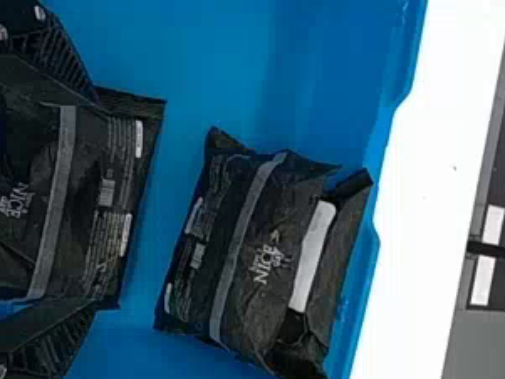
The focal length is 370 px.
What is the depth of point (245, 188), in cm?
21.6
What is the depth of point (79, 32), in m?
0.209
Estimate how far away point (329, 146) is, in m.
0.244
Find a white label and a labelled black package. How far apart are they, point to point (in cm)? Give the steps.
White label: pixel (314, 240), depth ~ 20.6 cm
Labelled black package: pixel (76, 151), depth ~ 20.0 cm
Offset in the image plane ~ 14.1 cm
Depth offset = 20.6 - 20.0 = 0.6 cm
Total distance = sqrt(offset in the image plane**2 + depth offset**2) = sqrt(14.1**2 + 0.6**2) = 14.1 cm
